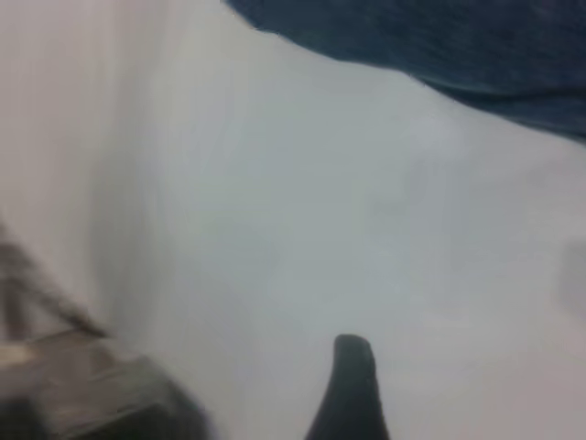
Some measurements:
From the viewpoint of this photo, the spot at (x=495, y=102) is 0.176 meters away.
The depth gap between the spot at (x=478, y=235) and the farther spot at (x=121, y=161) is 0.215 meters.
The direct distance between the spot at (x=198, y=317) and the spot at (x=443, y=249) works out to 0.210 meters.
